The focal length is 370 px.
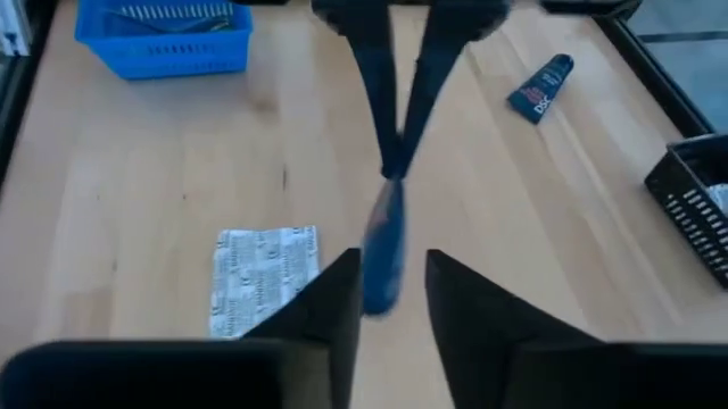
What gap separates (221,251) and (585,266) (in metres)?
0.326

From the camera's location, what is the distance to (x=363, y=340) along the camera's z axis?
11.22 inches

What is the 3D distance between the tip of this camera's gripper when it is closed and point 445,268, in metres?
0.021

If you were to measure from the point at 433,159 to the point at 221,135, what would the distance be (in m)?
0.214

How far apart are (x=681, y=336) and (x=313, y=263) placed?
32.6 centimetres

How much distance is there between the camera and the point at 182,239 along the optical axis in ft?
1.004

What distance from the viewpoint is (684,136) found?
44.5 cm

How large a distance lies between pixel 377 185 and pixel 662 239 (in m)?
0.292

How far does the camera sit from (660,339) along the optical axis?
316 mm

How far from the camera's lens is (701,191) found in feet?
1.116

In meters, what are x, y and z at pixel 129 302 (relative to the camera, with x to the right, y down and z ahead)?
(-0.176, 0.076, 0.277)

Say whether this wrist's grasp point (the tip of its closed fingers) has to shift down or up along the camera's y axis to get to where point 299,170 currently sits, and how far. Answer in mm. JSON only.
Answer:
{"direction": "up", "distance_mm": 49}

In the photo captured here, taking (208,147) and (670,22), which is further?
(670,22)

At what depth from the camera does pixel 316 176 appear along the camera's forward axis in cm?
35.3

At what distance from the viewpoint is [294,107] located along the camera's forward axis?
39.3 centimetres

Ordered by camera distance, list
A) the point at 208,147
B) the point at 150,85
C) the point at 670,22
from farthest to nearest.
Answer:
the point at 670,22 > the point at 150,85 > the point at 208,147

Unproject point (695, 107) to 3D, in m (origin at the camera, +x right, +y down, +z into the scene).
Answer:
(0.405, -0.115, 0.446)

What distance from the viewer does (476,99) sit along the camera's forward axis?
43.4 centimetres

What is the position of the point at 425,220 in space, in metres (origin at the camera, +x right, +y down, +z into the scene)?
(0.059, 0.017, 0.344)

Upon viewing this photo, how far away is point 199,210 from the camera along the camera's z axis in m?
0.321

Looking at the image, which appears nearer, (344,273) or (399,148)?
(344,273)

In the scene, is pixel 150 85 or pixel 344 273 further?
pixel 150 85

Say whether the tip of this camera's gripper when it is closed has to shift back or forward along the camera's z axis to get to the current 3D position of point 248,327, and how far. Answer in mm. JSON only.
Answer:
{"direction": "forward", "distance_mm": 169}

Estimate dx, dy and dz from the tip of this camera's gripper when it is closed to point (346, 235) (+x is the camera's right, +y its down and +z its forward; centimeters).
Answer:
(-2.5, 1.1, 21.8)

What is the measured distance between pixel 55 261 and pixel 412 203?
0.298 m

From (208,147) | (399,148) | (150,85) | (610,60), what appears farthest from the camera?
(610,60)

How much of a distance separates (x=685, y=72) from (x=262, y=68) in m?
2.480
